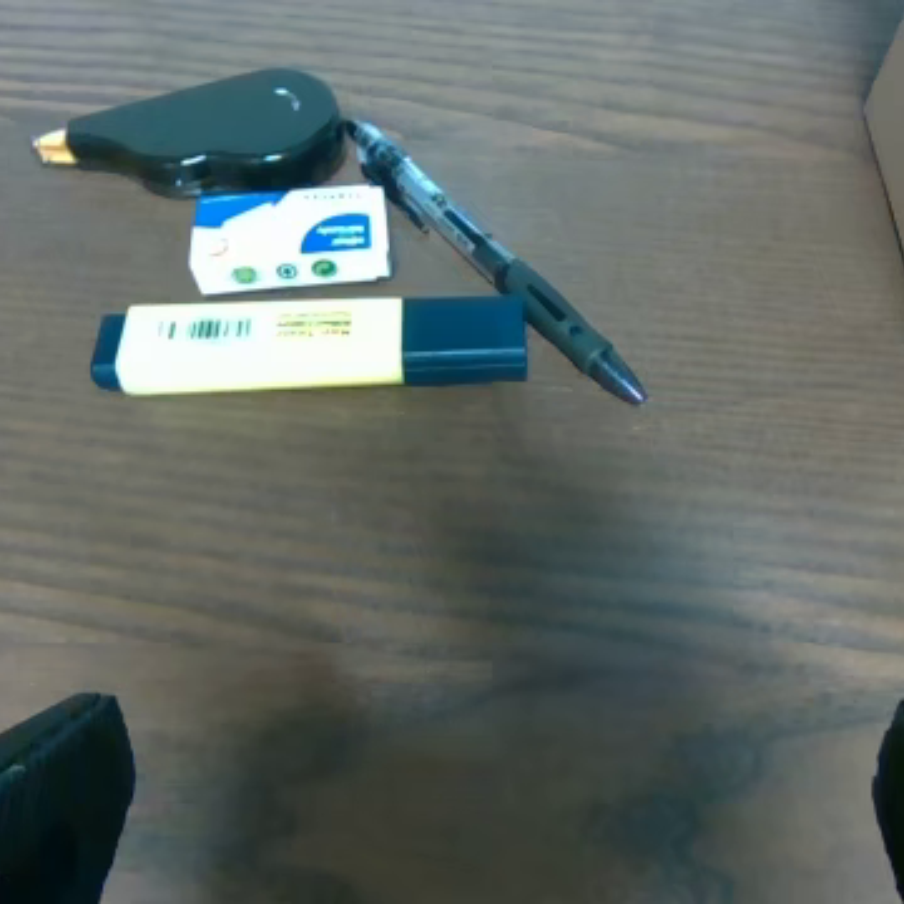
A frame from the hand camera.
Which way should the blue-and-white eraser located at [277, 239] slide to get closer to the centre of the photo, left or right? right
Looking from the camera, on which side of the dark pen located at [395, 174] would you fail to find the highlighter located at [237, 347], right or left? right
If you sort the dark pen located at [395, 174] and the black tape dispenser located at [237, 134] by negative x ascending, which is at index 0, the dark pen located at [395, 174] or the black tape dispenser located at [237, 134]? the dark pen
